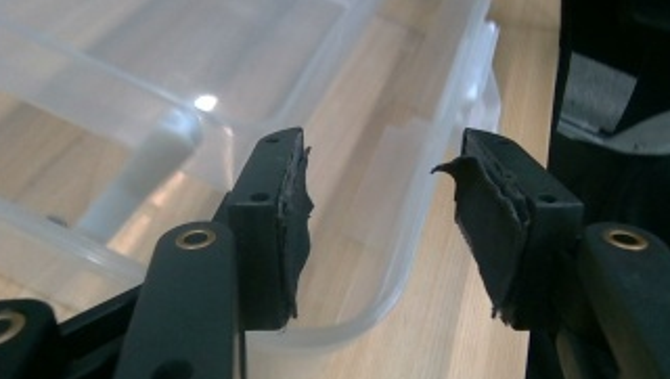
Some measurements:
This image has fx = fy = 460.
Could you estimate how far the surface at 80,74 is from the camera? I need it in cm.

Approximately 28.7 centimeters.

Estimate depth: the surface at 426,160. I need it in cm.

Approximately 17.6 centimeters.

What's the depth of the surface at 495,95 in this frame? I need it in cm.

Approximately 25.6 centimeters.

